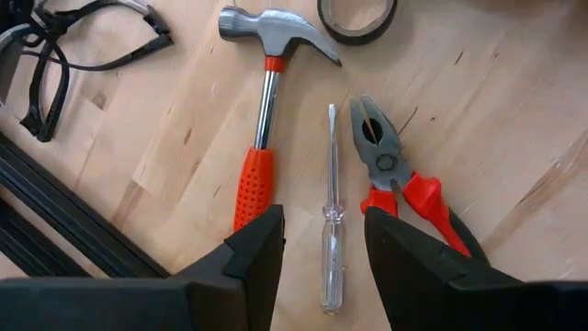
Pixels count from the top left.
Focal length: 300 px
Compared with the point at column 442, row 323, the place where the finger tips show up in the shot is higher.
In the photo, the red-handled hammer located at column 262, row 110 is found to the left of the gripper.
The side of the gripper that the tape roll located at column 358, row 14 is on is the right.
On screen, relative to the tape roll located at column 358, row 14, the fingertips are lower.
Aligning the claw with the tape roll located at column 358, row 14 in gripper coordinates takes 2.6 centimeters right and 8.1 centimeters up.
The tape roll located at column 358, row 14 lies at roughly 17.2 centimeters from the camera.
